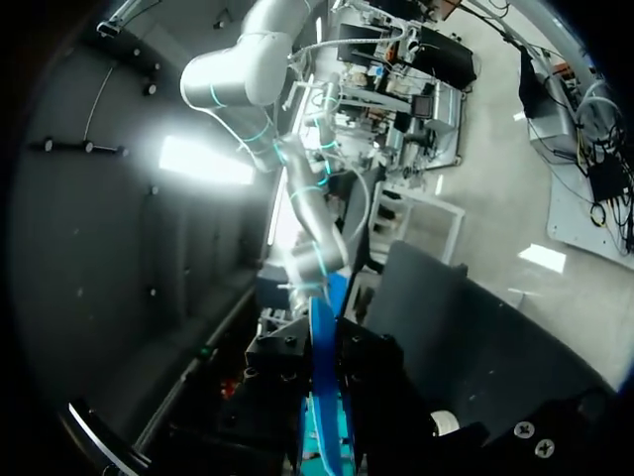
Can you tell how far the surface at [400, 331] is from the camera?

472 mm

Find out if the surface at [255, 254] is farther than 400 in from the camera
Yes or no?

no

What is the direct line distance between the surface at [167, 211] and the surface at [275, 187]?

3807 mm

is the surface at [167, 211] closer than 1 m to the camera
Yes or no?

no

